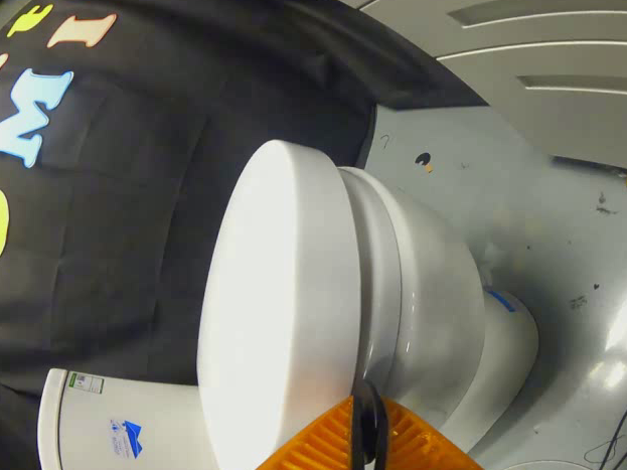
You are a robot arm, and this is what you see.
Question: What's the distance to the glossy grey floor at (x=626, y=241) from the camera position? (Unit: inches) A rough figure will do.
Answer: 12

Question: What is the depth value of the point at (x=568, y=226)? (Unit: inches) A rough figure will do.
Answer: 15

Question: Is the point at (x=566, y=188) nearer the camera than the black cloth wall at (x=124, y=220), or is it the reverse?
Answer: point at (x=566, y=188)

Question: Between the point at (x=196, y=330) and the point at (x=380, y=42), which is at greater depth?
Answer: point at (x=196, y=330)

